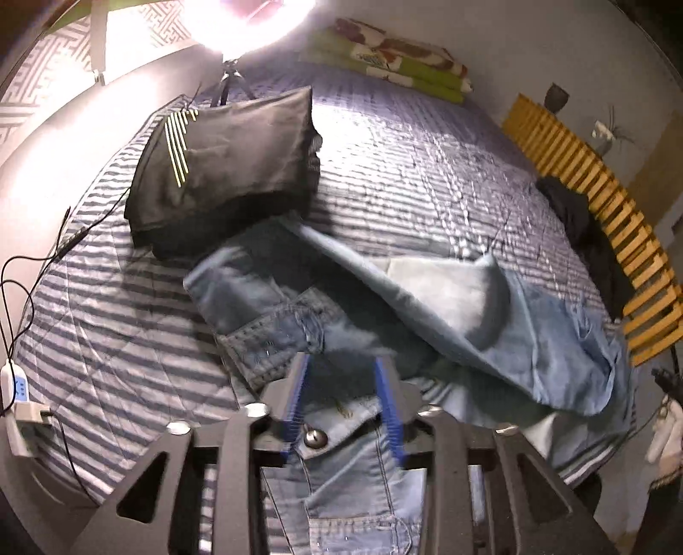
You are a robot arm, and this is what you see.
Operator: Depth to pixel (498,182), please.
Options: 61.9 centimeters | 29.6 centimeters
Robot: 61.9 centimeters
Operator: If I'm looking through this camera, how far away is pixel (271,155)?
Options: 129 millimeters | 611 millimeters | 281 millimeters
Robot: 281 millimeters
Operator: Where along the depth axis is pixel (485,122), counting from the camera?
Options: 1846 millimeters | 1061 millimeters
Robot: 1061 millimeters
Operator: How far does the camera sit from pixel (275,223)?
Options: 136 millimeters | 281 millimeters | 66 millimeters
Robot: 281 millimeters
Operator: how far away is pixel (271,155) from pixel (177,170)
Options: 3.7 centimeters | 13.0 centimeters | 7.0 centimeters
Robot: 13.0 centimeters
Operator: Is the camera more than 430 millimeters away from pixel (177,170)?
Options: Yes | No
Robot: No
